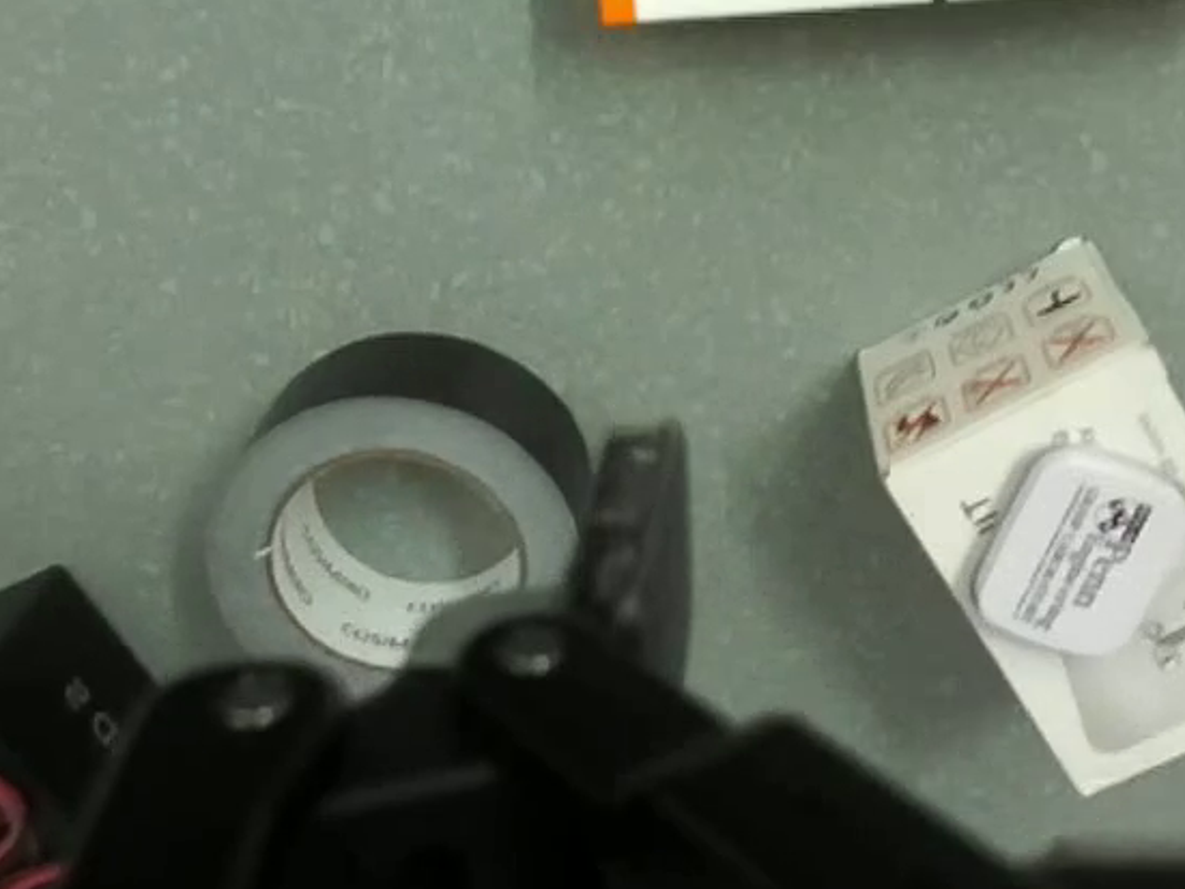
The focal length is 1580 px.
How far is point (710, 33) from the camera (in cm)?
49.4
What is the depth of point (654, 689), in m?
0.110
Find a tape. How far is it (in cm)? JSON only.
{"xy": [418, 399], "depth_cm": 48.0}
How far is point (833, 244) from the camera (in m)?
0.520
